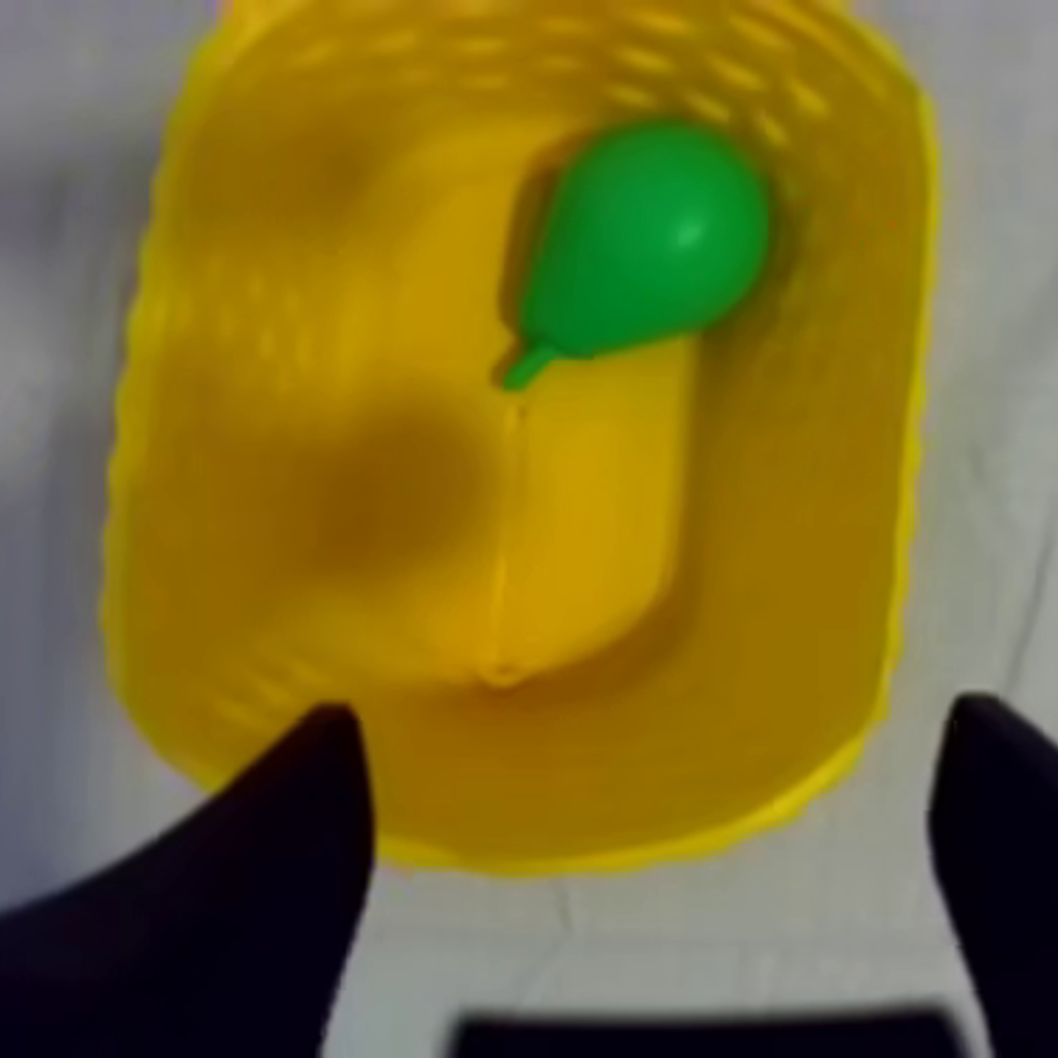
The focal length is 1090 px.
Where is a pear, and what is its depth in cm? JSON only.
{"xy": [651, 234], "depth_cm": 29.1}
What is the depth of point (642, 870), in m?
0.365
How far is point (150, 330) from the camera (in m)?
0.234
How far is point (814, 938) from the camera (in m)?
0.370
